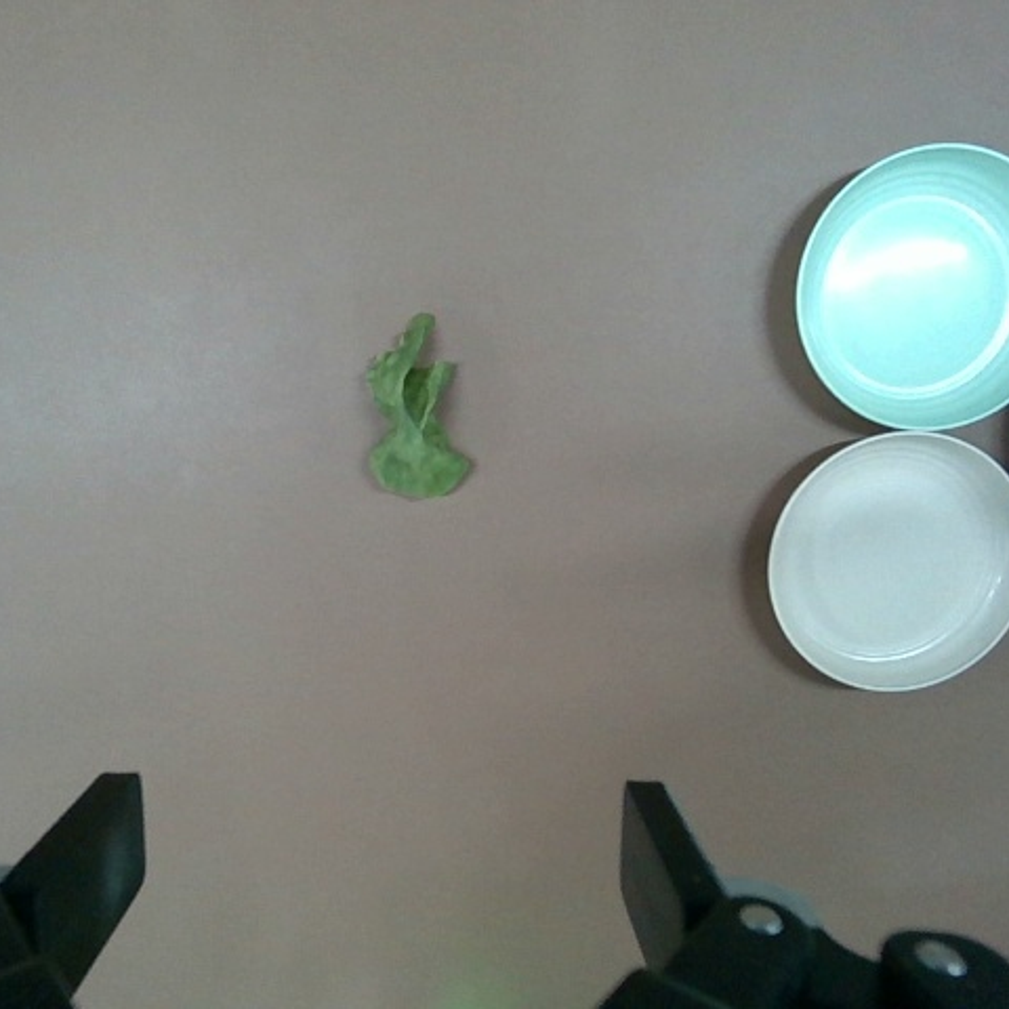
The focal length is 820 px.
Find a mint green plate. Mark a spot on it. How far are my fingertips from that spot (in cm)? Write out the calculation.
Where the fingertips would meet: pixel (384, 821), depth ≈ 16.4 cm
Mint green plate: pixel (940, 268), depth ≈ 59.0 cm
Forward = object depth - fingertip depth = 59.0 - 16.4 = 42.6 cm
Right of the fingertips ≈ 37.9 cm
Down from the fingertips ≈ -24.2 cm
Distance = sqrt(forward^2 + right^2 + down^2) = sqrt(42.6^2 + 37.9^2 + (-24.2)^2) = 61.9 cm
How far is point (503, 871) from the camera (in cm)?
66.4
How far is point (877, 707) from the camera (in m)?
0.646
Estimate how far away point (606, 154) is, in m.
0.585
